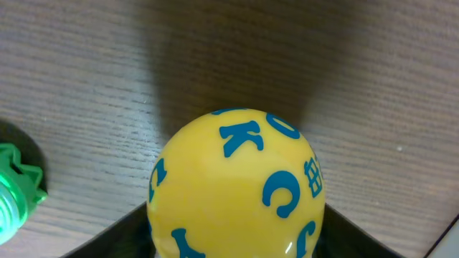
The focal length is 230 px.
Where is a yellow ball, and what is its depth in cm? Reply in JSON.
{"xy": [237, 201], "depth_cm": 6.4}
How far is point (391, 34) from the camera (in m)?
0.10
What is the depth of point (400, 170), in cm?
13.0
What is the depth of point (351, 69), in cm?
10.5
